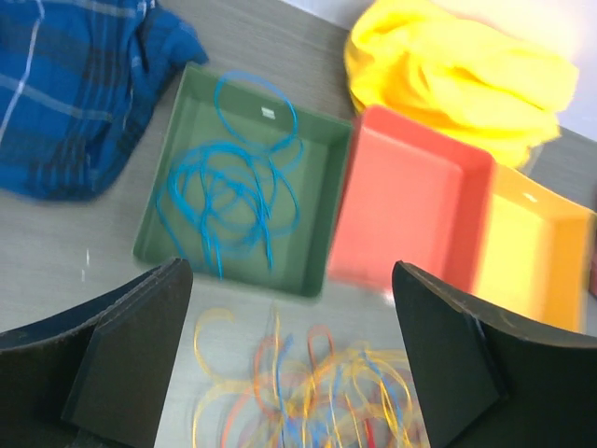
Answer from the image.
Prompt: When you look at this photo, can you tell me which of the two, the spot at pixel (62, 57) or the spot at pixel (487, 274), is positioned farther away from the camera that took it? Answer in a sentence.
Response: Comparing how far the spot at pixel (62, 57) and the spot at pixel (487, 274) are from the camera, the farther is the spot at pixel (487, 274).

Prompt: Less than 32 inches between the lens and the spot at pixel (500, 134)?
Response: yes

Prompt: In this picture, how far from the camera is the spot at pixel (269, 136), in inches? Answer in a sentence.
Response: The distance from the camera to the spot at pixel (269, 136) is 17.0 inches.

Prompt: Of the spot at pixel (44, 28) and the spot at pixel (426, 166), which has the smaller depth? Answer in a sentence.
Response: Looking at the spot at pixel (44, 28) and the spot at pixel (426, 166), the camera sits closer to the spot at pixel (44, 28).

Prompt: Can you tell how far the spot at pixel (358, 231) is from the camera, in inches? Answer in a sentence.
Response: In this image, the depth of the spot at pixel (358, 231) is roughly 17.6 inches.

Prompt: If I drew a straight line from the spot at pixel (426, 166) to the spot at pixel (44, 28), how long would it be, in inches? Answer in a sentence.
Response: The straight-line distance between the spot at pixel (426, 166) and the spot at pixel (44, 28) is 17.4 inches.

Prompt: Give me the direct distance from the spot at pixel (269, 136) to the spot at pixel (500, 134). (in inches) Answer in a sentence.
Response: Measured in 3D, the distance from the spot at pixel (269, 136) to the spot at pixel (500, 134) is 11.3 inches.

